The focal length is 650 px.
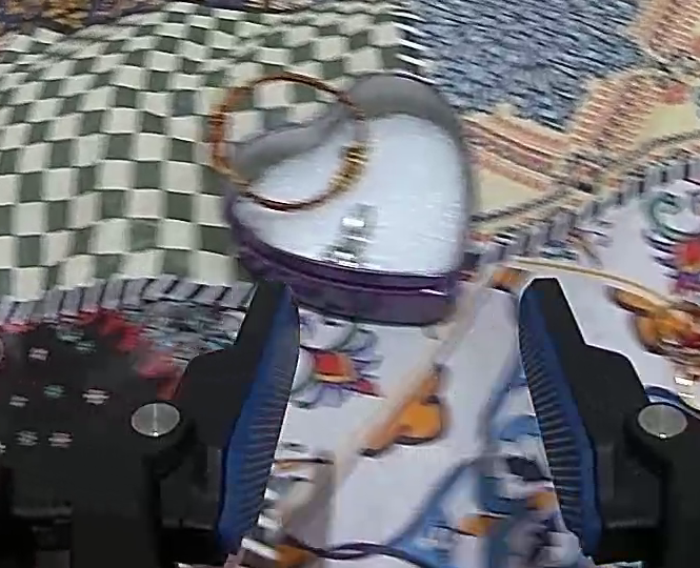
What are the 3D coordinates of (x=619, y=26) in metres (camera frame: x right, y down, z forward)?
(0.140, -0.129, 0.295)

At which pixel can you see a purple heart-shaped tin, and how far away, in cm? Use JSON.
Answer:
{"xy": [410, 272], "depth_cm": 21.6}

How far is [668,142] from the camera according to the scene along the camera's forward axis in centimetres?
23.6

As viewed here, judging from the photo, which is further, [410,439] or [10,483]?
[410,439]

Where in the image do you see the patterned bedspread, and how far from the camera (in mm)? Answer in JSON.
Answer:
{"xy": [620, 45], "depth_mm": 283}

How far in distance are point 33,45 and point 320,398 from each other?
0.886 feet

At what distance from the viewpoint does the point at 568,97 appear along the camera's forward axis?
28.0 cm

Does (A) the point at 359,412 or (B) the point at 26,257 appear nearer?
(A) the point at 359,412

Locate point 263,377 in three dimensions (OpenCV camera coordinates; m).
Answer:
(-0.013, 0.014, 0.098)

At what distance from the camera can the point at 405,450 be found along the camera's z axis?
0.21 m

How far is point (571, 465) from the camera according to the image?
81 millimetres

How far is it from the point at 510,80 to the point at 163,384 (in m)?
0.21

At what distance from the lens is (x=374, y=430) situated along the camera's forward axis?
215 mm

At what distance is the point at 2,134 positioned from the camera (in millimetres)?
279

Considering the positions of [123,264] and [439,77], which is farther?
[439,77]

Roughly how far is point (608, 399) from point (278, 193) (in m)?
0.18

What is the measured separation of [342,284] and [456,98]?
119 millimetres

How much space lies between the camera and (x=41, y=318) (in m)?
0.25

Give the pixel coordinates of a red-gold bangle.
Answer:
(293, 142)

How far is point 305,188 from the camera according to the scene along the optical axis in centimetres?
25.0
